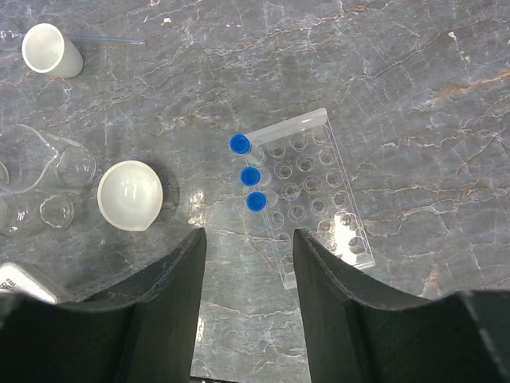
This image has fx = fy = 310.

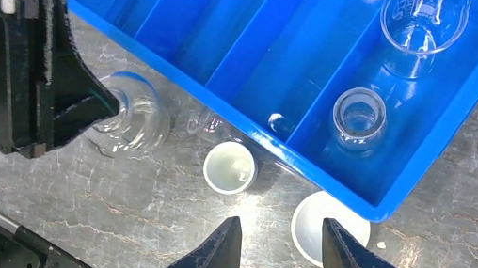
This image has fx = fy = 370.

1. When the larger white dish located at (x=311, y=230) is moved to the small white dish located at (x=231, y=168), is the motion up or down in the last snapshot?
up
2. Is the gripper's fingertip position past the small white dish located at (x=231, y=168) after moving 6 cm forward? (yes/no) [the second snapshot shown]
no
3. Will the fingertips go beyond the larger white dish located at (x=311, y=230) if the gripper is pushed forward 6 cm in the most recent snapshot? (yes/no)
no
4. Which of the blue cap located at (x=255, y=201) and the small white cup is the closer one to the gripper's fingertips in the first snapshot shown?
the blue cap
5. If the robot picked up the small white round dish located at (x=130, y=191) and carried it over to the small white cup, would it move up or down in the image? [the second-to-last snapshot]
up
